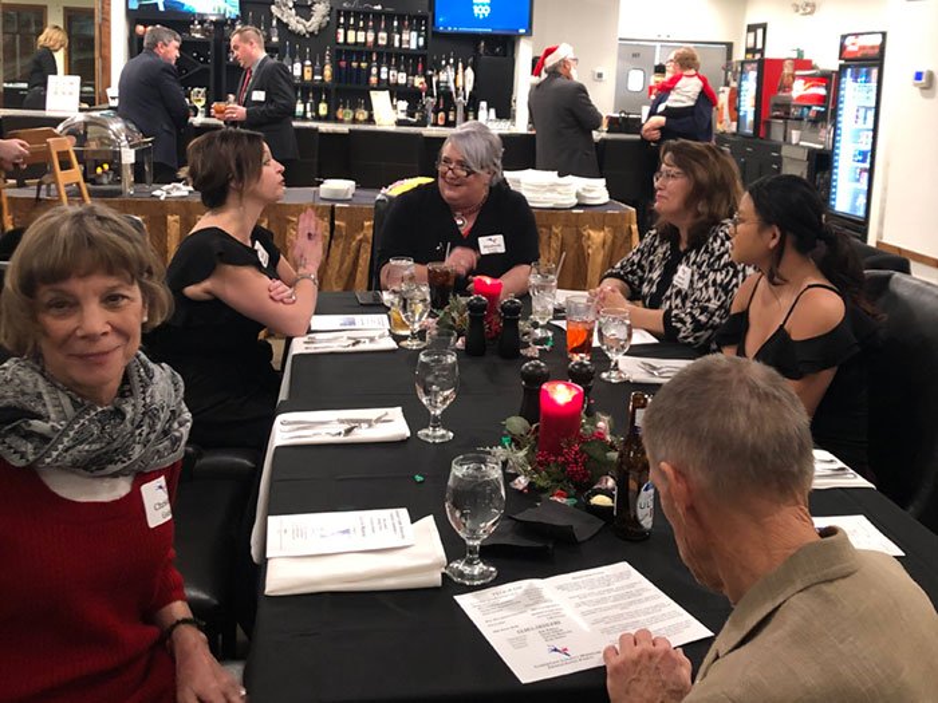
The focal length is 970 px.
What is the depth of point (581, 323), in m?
2.727
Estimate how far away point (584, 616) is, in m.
1.421
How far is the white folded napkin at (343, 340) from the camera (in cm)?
292.4
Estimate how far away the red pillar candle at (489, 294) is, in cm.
301.4
